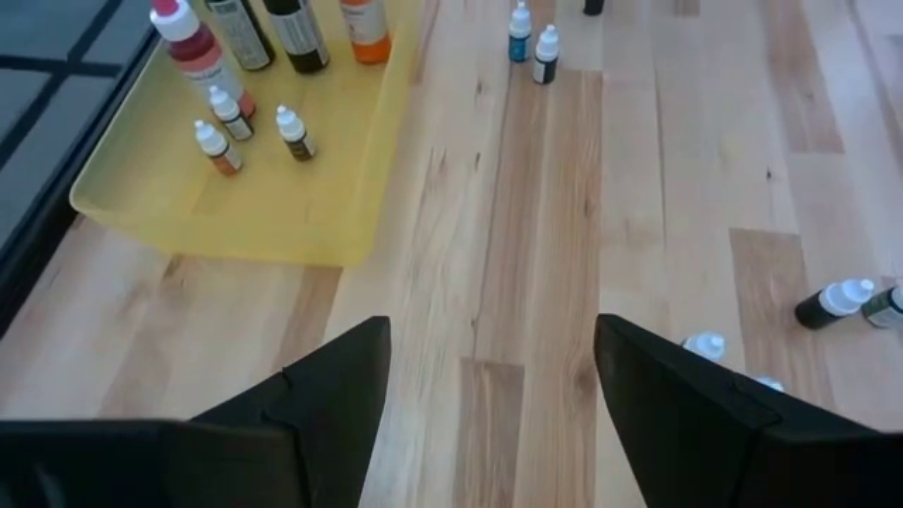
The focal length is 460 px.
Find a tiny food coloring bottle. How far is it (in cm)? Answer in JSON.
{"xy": [289, 124], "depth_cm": 33.2}
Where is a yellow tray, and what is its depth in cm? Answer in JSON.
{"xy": [292, 210], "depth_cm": 34.4}
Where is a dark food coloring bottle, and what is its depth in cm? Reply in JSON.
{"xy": [838, 301], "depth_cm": 25.5}
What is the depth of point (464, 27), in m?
0.427
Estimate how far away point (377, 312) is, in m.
0.303
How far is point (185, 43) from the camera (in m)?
0.316
